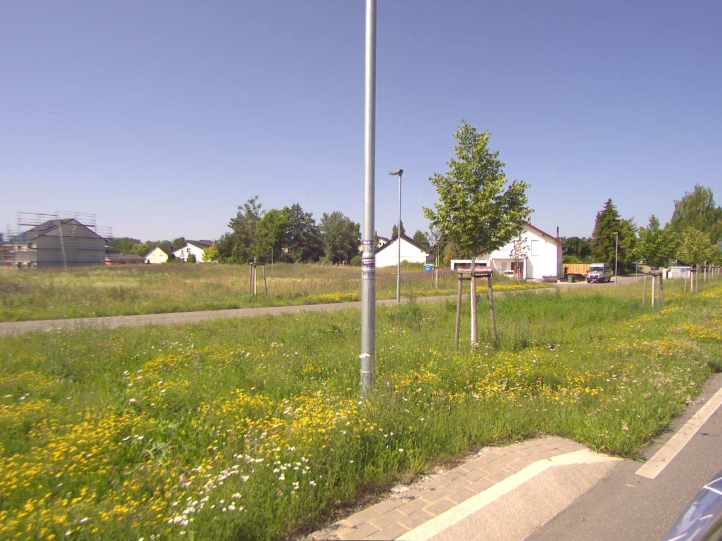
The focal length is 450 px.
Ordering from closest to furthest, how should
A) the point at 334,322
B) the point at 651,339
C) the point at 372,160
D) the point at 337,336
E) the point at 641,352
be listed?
the point at 372,160 → the point at 641,352 → the point at 651,339 → the point at 337,336 → the point at 334,322

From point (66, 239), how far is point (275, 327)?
263ft

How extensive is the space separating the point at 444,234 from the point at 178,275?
48065 mm

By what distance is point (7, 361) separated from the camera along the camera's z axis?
656cm

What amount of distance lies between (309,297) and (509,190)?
41.3 ft

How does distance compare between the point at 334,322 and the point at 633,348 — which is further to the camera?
the point at 334,322

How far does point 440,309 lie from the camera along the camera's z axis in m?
16.3

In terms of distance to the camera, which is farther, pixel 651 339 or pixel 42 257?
pixel 42 257

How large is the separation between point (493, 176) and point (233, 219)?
1394 cm

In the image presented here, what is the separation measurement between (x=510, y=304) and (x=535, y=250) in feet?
163

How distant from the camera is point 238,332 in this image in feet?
33.2

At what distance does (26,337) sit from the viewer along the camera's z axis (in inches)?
287

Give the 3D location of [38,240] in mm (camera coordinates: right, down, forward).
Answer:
(-51172, -4644, 70877)

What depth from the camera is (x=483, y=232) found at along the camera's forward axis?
9.23 m

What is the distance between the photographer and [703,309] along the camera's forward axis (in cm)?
1324

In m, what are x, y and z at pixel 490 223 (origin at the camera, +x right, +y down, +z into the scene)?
(2.58, -0.90, 8.92)

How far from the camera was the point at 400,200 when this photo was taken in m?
17.0

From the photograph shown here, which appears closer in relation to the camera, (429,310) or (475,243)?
(475,243)

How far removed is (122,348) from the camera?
25.2 ft

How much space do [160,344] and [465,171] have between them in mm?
6577

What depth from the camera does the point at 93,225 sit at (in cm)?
7741

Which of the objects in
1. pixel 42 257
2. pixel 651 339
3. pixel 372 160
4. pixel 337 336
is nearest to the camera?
pixel 372 160

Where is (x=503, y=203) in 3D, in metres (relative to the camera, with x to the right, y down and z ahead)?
(2.89, -1.31, 9.06)
